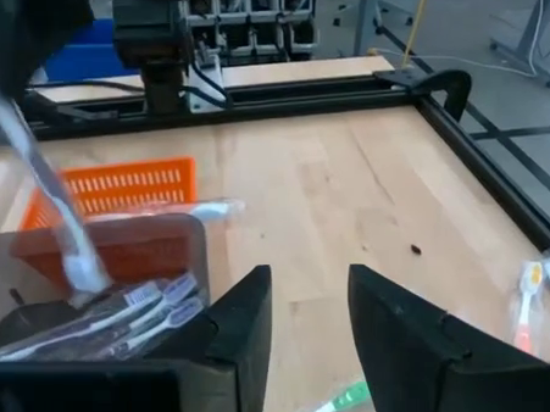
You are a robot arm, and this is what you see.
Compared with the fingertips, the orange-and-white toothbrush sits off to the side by 22.5 cm to the right.
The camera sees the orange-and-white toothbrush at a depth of 35.2 cm.
